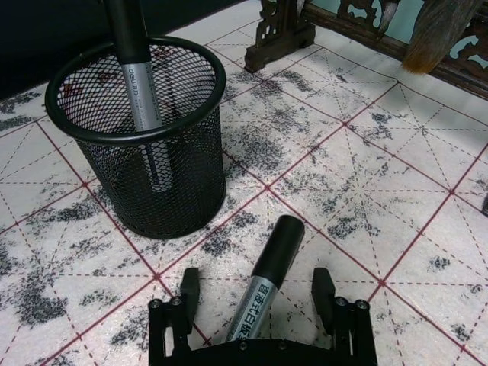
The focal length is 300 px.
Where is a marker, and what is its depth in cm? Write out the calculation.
Pixel: (268, 268)
Edge pixels: (251, 275), (279, 288)
Size in the image = √((279 − 251)² + (288 − 275)²) = 31 px
Actual size ≈ 1.7 cm
Distance = focal length × actual size ÷ size in the image = 300 × 1.7 ÷ 31 = 16.5 cm
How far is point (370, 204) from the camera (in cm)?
21.8
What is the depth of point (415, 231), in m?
0.205
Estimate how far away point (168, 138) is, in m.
0.129
